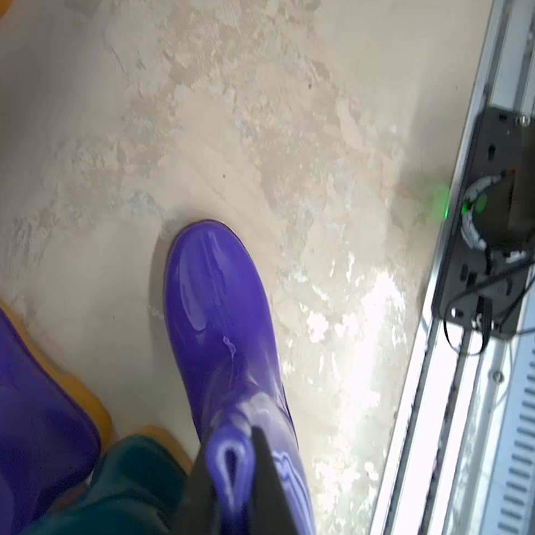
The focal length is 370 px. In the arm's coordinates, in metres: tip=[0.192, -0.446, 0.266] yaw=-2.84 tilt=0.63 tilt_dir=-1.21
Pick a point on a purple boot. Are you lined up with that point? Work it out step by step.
Purple boot: at (218, 315)
Where the gripper would land if lowered vertically: (250, 341)
Error right in the image ≈ -0.024 m
Error up in the image ≈ 0.025 m
Image right, in the arm's axes = (cos(yaw), sin(yaw)) = (cos(-2.84), sin(-2.84)) = (-0.955, -0.297)
Image up, in the arm's axes = (-sin(yaw), cos(yaw)) = (0.297, -0.955)
Move = error right · image right + error up · image up = -0.024 · (-0.955, -0.297) + 0.025 · (0.297, -0.955) = (0.030, -0.017) m
New position = tip + move = (0.192, -0.446) + (0.030, -0.017) = (0.222, -0.463) m
Length of the move = √(0.030² + (-0.017)²) = 0.034 m
Lined up (within 0.02 m)? 0.034 ≥ 0.02, so no
